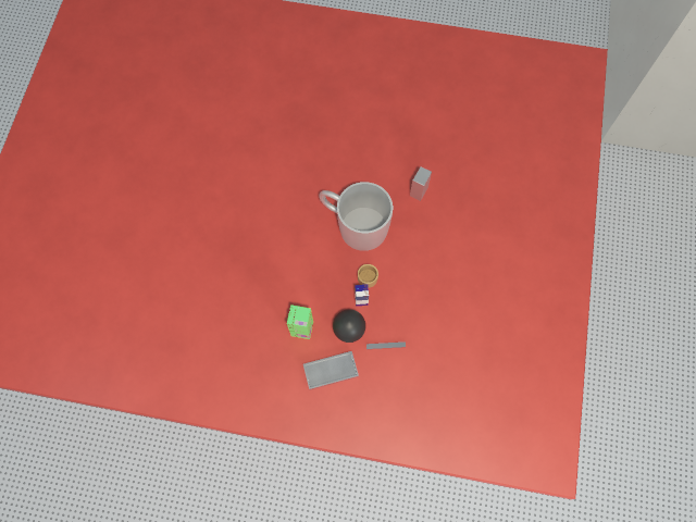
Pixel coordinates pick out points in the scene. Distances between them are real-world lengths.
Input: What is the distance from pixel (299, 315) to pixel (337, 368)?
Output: 0.116 m
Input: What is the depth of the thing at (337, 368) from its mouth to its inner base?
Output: 0.008 m
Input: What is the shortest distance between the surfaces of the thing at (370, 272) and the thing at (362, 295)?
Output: 0.012 m
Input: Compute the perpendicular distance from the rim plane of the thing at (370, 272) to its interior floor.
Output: 0.019 m
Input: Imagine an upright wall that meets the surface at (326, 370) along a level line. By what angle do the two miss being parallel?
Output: 90 deg
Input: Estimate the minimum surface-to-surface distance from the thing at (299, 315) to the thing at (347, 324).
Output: 0.033 m
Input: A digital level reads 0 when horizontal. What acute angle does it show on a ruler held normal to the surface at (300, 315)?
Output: 90 deg
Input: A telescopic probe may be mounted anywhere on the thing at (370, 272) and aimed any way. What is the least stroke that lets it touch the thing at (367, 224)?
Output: 0.030 m
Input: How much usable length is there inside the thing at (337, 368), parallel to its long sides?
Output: 0.075 m
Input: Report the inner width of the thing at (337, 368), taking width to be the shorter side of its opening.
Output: 0.036 m
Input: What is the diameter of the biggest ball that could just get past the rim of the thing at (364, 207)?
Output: 0.082 m
